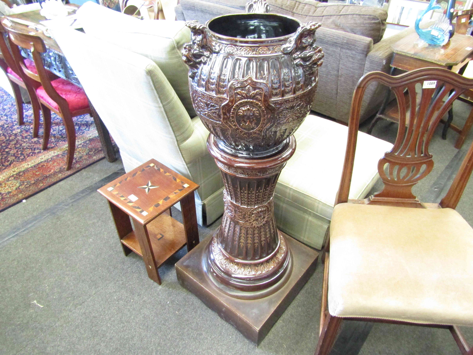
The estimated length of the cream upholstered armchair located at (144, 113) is 3 ft.
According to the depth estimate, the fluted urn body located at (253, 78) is 4 ft from the camera.
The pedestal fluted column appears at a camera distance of 5 ft.
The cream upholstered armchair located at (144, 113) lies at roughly 5 ft from the camera.
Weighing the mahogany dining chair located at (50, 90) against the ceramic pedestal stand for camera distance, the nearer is the ceramic pedestal stand.
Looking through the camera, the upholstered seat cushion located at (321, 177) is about 5 ft away.
